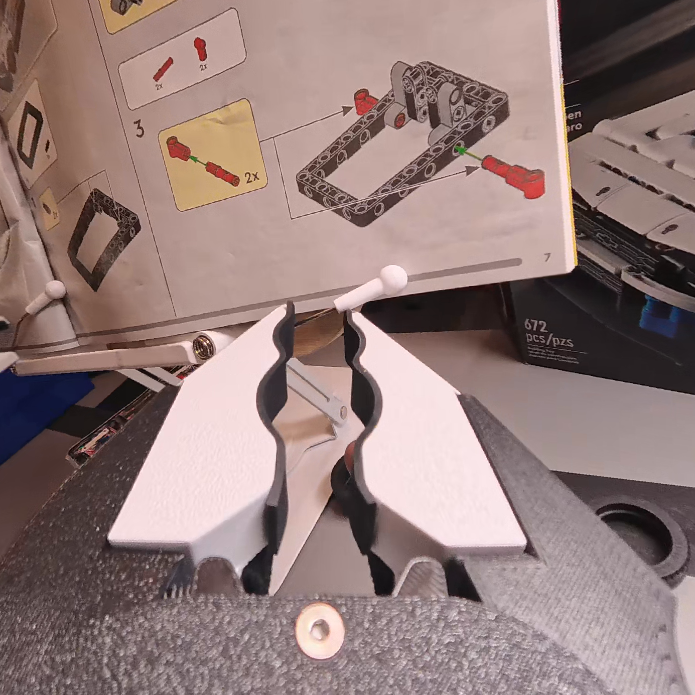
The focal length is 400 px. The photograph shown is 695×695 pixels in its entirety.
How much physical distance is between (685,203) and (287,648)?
24.9cm

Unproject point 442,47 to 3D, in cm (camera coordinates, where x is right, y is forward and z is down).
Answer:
(2.7, 12.0, -8.7)

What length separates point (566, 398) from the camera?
29.1 centimetres

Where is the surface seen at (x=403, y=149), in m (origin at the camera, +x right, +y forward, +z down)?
(0.018, 0.131, -0.063)

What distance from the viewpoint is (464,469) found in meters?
0.077

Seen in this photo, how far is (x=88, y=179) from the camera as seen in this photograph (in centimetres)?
17.5

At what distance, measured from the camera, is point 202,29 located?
0.463 feet

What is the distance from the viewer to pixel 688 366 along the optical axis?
0.252 metres

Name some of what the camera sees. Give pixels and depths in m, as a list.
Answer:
- tabletop [597, 429]: 0.264 m
- instruction booklet [310, 75]: 0.134 m
- white stand [112, 357]: 0.204 m

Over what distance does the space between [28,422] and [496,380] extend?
606mm

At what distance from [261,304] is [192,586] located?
0.375 feet

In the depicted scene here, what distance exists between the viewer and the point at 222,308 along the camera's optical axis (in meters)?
0.167

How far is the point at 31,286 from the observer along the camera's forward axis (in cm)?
22.3

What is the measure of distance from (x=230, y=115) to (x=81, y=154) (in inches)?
3.13

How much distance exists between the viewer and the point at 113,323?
0.196 meters
